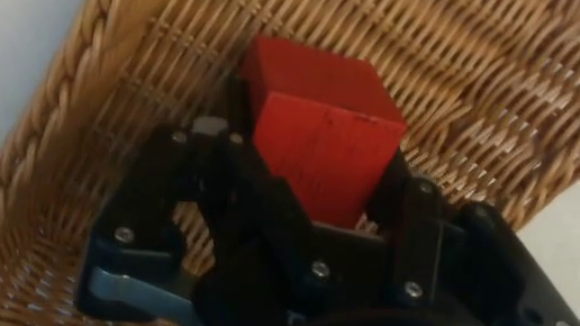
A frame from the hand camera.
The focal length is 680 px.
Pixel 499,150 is 3.9 cm above the table.
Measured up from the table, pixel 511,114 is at 3.1 cm.
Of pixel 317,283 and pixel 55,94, pixel 317,283 is higher.
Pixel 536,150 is 4.9 cm above the table.
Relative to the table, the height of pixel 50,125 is 6.0 cm.
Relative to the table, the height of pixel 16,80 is 0.0 cm.
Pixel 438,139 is 1.7 cm above the table.
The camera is 27.0 cm above the table.
